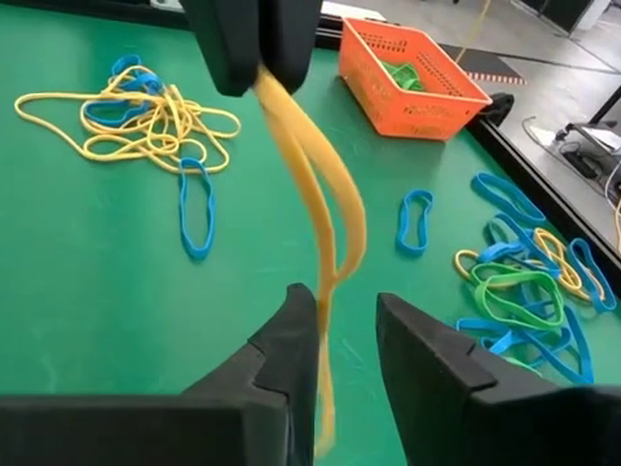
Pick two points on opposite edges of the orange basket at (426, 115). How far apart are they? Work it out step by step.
True size ≈ 16.3 cm
Opposite edges: (343, 25), (453, 134)
Apparent size = √((453 - 343)² + (134 - 25)²) = 155 px
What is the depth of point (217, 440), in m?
0.04
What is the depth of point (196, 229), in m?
0.26
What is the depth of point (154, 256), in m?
0.24
